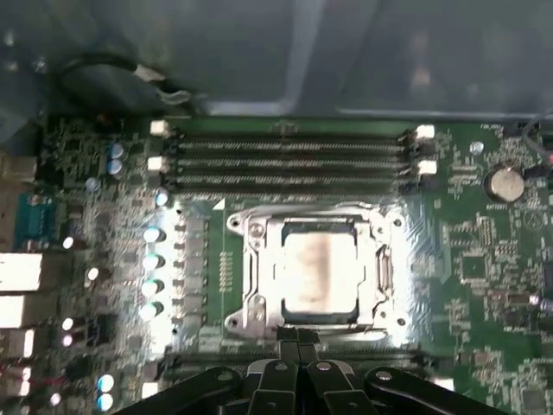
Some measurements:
Q1. Tell me the distance from the viewpoint to the surface at (403, 172). (in millimeters)
A1. about 203 mm

Q2. Tell me the distance from the viewpoint to the surface at (263, 49). (in millimeters)
A2. about 148 mm

Q3. Tell me the distance from the viewpoint to the surface at (328, 312). (in millimeters)
A3. about 187 mm

Q4. Tell me the distance from the viewpoint to the surface at (397, 380). (in millimeters)
A4. about 99 mm

Q5. Tell me the distance from the viewpoint to the surface at (302, 368). (in millimeters)
A5. about 112 mm

Q6. Tell me the distance from the viewpoint to the surface at (90, 108). (in millimeters)
A6. about 184 mm

Q7. How far is the surface at (263, 49) away from the surface at (90, 108)? (in millimeters)
A7. about 103 mm

Q8. I want to know how far the surface at (71, 167) is from the camera. (in millimeters)
A8. about 200 mm

